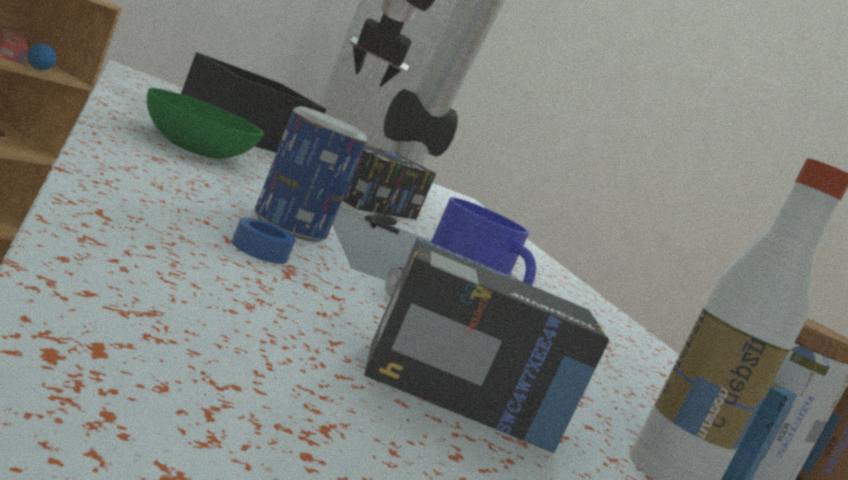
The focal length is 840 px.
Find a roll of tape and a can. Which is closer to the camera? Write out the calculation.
Roll of tape: pixel (262, 242), depth ≈ 65.8 cm
Can: pixel (310, 174), depth ≈ 75.8 cm
Compare the depths: 65.8 < 75.8
Answer: roll of tape
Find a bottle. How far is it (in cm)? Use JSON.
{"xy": [740, 339], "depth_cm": 53.2}
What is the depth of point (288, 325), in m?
0.547
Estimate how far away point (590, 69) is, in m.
4.160
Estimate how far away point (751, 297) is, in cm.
53.0
